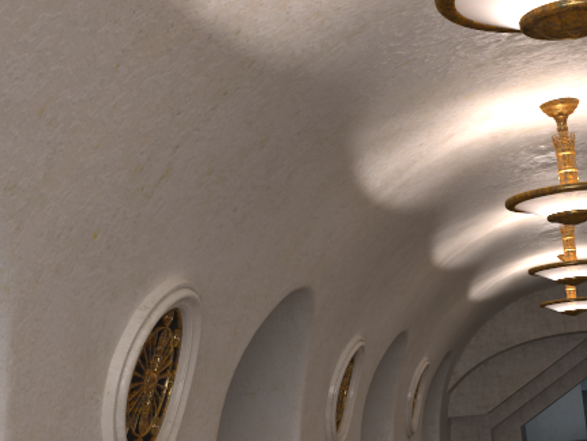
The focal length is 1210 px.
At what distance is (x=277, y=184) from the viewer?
7648mm

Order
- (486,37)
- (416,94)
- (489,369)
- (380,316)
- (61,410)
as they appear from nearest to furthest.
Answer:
(61,410) < (486,37) < (416,94) < (380,316) < (489,369)

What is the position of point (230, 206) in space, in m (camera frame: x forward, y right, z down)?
(7.20, -0.37, -0.09)

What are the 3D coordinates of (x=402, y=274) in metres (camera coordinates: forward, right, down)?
(13.07, 1.18, 0.58)

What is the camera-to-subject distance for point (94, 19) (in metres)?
4.60

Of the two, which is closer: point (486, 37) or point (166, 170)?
point (166, 170)

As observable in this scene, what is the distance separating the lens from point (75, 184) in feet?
17.4

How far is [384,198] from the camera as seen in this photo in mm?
9954

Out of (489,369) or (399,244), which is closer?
(399,244)

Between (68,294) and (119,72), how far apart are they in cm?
123

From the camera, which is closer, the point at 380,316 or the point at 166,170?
the point at 166,170

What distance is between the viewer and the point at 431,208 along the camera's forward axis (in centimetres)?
1145

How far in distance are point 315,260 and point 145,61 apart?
184 inches

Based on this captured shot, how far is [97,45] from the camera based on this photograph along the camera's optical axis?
4.75 metres

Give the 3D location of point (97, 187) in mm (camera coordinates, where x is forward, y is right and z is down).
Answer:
(5513, -889, -152)

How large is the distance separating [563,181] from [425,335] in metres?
8.63

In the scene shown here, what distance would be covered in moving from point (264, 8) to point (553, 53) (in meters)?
3.03

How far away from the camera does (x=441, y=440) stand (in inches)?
907

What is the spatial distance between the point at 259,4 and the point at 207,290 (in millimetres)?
2590

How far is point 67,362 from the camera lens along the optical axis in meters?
5.93

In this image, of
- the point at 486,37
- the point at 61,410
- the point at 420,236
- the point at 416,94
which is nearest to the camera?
the point at 61,410

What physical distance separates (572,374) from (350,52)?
65.0ft

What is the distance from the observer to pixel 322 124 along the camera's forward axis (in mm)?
7412
